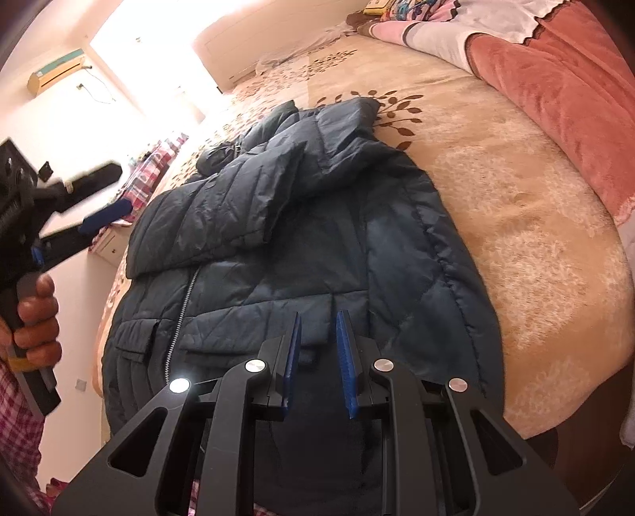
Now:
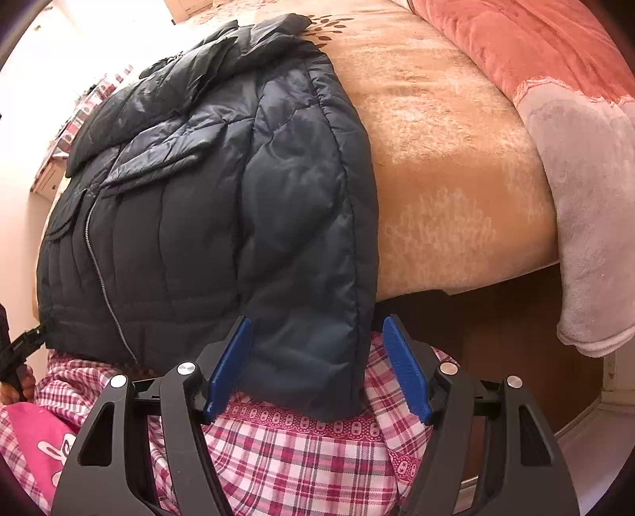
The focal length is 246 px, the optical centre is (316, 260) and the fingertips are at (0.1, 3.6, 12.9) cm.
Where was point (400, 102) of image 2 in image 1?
[517, 246]
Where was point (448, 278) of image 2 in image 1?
[544, 428]
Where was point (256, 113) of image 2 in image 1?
[369, 284]
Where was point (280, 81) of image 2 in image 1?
[385, 224]
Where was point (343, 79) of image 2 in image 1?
[451, 208]
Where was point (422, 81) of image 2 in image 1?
[529, 201]
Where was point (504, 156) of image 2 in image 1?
[608, 301]
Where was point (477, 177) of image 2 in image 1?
[585, 338]
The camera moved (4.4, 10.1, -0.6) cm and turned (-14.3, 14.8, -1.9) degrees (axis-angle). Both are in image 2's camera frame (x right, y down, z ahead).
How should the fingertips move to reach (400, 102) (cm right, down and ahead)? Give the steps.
Match in image 1: (517, 246)
Lens distortion: too large to triangulate
Depth ≈ 18.7 cm
Right of the camera ≈ 7.9 cm
Down from the camera ≈ -14.8 cm
From the fingertips = (right, down, depth) - fingertips = (7.9, -14.8, 18.7) - (0.1, 3.6, 12.9) = (7.8, -18.4, 5.8) cm
Would closing now pinch that exact spot? no
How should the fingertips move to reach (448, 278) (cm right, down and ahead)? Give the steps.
Match in image 1: (544, 428)
Lens distortion: too large to triangulate
Depth ≈ 18.5 cm
Right of the camera ≈ 11.1 cm
Down from the camera ≈ 1.5 cm
From the fingertips = (right, down, depth) - fingertips = (11.1, 1.5, 18.5) - (0.1, 3.6, 12.9) = (11.0, -2.1, 5.6) cm
Would closing now pinch that exact spot? no
